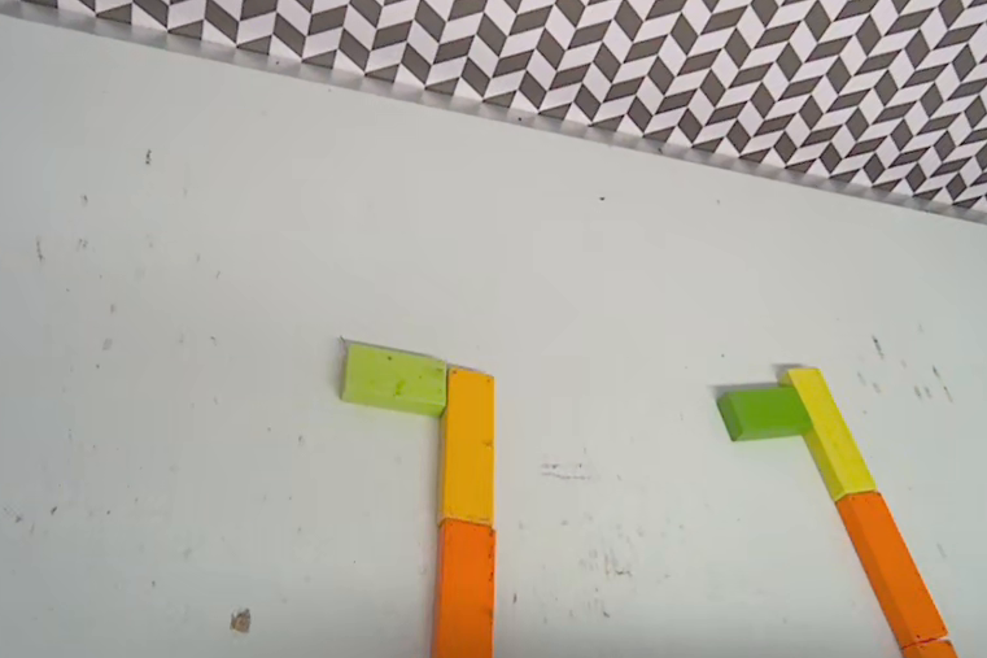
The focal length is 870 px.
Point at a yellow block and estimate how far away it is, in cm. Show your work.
Pixel: (466, 387)
Edges: (467, 520), (469, 370)
Span in the image = √((469 − 467)² + (520 − 370)²) = 150 px
True span ≈ 8.3 cm
Depth = focal length × true span ÷ span in the image = 870 × 8.3 ÷ 150 = 48.1 cm
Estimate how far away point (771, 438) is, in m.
0.582
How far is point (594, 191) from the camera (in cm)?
67.9
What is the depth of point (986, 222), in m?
0.856
